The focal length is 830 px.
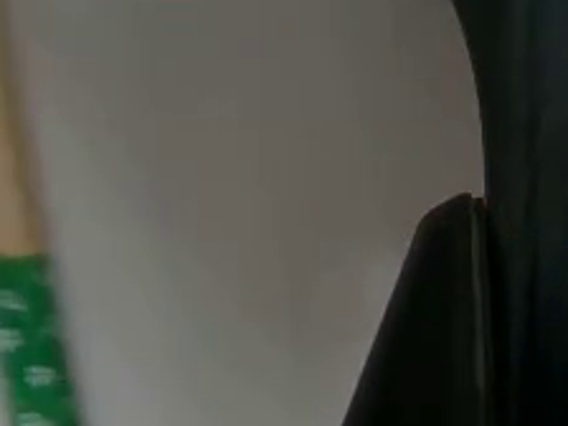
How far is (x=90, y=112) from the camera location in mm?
188

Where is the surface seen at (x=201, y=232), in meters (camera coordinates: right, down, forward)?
(-0.017, 0.004, 0.189)

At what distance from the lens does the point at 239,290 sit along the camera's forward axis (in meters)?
0.188

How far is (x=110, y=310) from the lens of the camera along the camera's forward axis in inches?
7.69

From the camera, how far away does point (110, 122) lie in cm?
18.8

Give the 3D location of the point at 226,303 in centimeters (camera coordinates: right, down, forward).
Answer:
(-1.2, 2.0, 19.0)

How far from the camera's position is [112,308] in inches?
7.68

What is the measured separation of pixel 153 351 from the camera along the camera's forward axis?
0.641ft

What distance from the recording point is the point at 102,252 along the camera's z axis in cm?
19.3

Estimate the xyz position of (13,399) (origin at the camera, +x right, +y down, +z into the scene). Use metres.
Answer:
(-0.057, 0.041, 0.194)

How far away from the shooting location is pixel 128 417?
0.651ft

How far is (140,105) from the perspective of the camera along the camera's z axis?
185 millimetres
